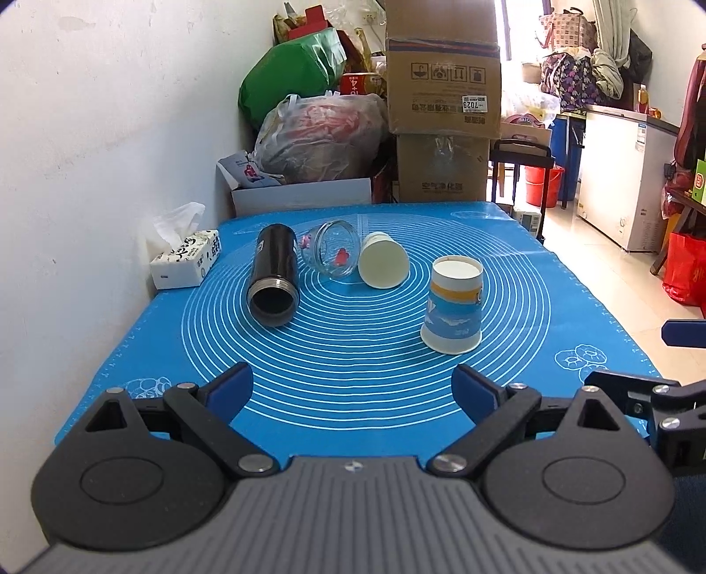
- Guess how far the surface at column 207, row 540 is from the lens.
- 1.4 inches
- Guess how far the surface at column 120, row 82 is from the lens.
- 14.0 inches
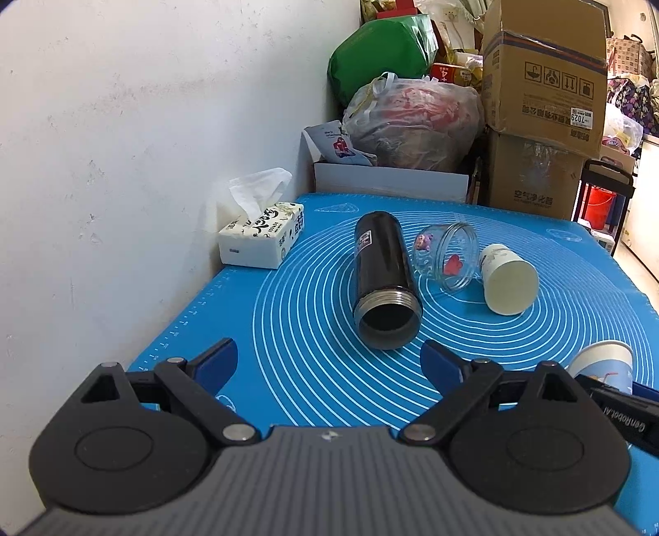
- Guess how far the surface at column 289, row 147 is from the lens.
- 24.6 inches
- Guess how far the surface at column 351, row 135 is from the lens.
- 28.2 inches
